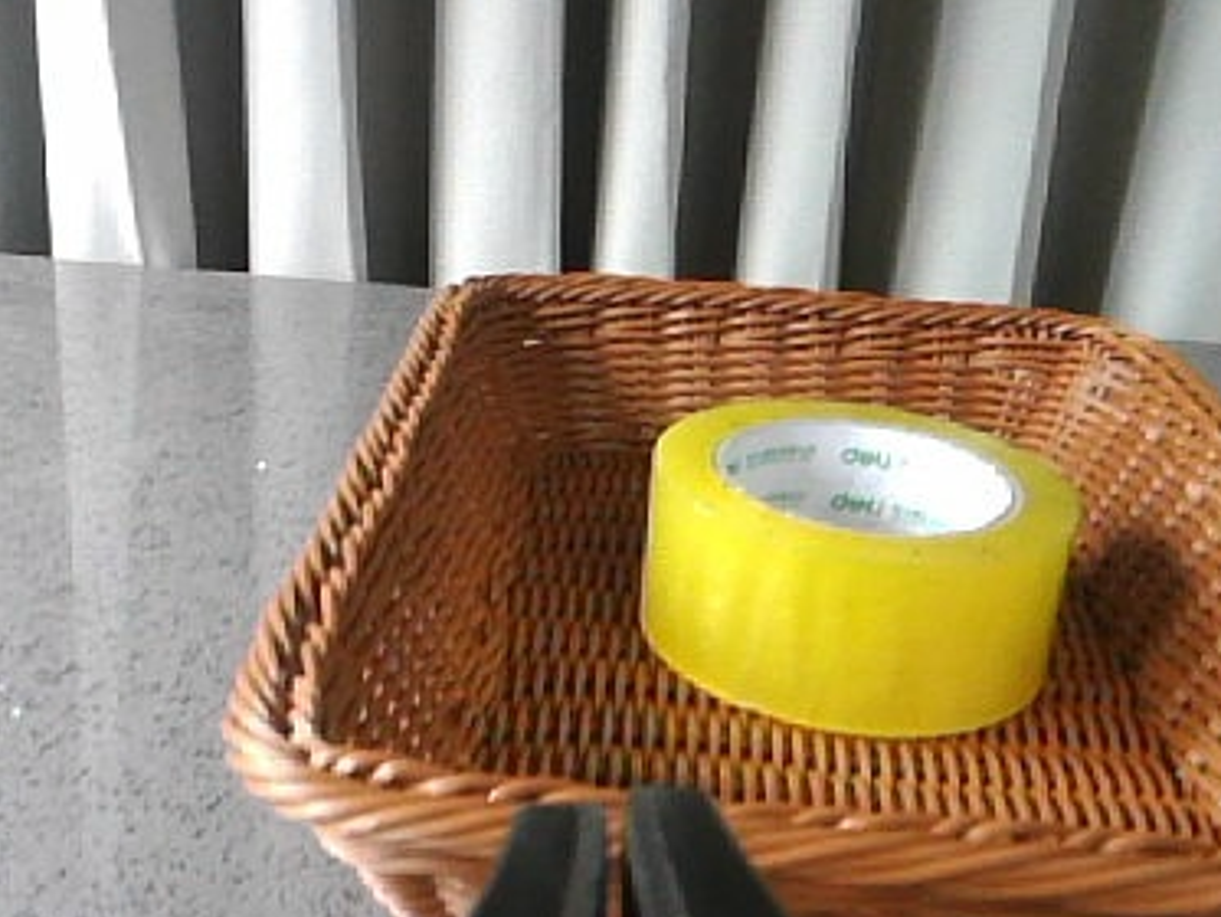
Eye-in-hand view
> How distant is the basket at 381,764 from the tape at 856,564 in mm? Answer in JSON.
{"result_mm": 150}
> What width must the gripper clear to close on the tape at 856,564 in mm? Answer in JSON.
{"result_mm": 107}
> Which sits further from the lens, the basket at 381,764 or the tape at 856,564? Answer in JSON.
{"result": "tape"}
